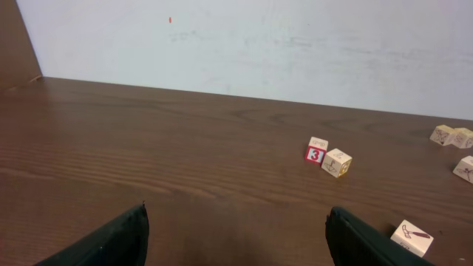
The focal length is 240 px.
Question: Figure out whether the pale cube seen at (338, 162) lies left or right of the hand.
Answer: right

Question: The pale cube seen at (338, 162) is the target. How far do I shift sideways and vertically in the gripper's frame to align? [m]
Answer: 0.151 m right / 0.127 m down

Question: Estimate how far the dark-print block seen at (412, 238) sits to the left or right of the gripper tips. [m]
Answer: 0.186 m right

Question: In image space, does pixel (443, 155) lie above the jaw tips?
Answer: yes

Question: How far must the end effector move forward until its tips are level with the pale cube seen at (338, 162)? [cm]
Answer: 23.5 cm

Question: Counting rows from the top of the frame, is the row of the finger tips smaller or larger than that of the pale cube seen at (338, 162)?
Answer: larger

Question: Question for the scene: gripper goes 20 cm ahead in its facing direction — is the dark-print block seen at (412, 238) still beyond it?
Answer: no

